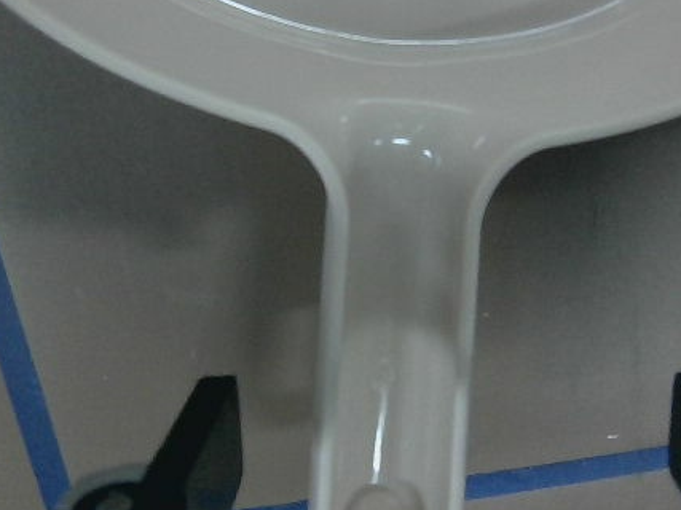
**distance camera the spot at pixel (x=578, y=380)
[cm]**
The range from the camera to the spot at pixel (x=578, y=380) is 23.8 centimeters.

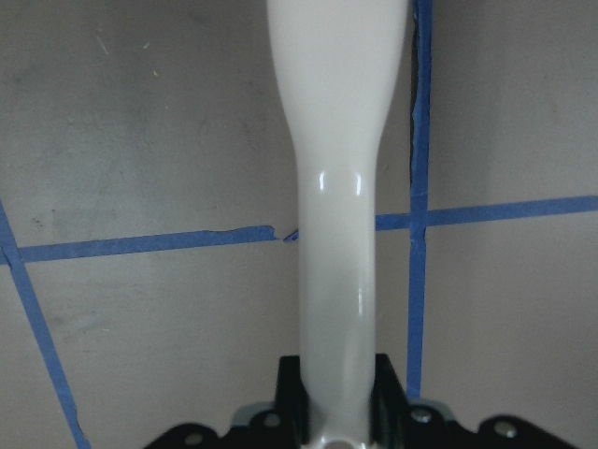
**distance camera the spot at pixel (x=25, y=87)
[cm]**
The range from the camera to the spot at pixel (x=25, y=87) is 21.5 centimeters.

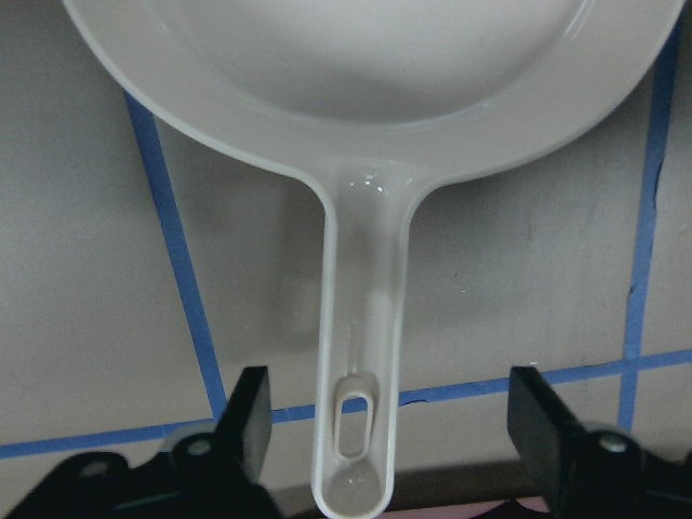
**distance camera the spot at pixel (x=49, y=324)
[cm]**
The range from the camera to the spot at pixel (x=49, y=324) is 25.8 centimeters.

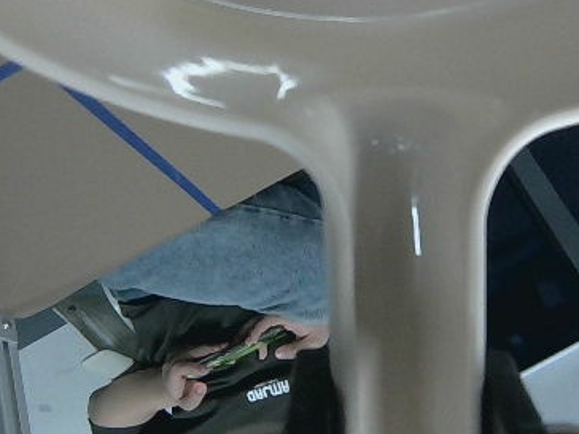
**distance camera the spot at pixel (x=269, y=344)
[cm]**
The range from the camera to the spot at pixel (x=269, y=344) is 105.6 centimeters.

